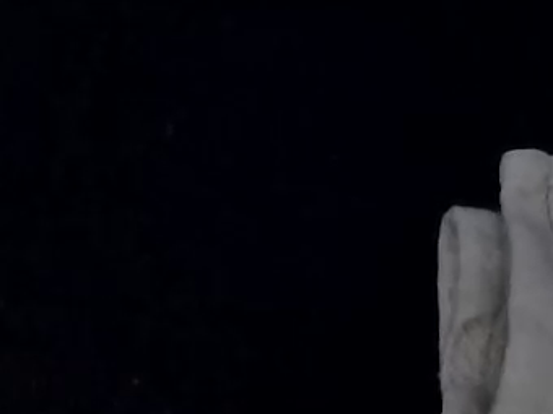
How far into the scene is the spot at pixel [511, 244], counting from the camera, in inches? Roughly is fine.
9 in.
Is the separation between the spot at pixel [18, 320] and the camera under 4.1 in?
No.
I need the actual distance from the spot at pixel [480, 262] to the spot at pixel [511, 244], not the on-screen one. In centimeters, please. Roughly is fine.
1 cm.
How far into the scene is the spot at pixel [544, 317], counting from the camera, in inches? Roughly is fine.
8 in.
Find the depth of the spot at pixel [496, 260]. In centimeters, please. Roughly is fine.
22 cm.
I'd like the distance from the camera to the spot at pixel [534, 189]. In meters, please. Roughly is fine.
0.23 m.
